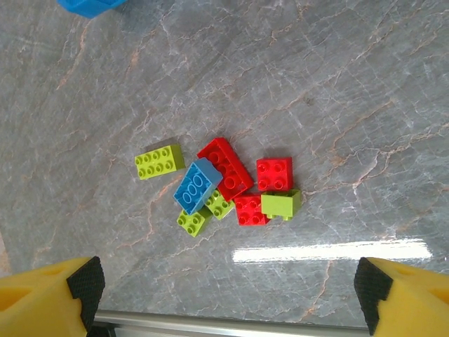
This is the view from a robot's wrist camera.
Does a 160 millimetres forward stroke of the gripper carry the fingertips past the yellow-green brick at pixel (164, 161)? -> no
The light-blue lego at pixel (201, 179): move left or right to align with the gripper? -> right
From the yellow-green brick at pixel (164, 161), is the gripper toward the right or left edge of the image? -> right
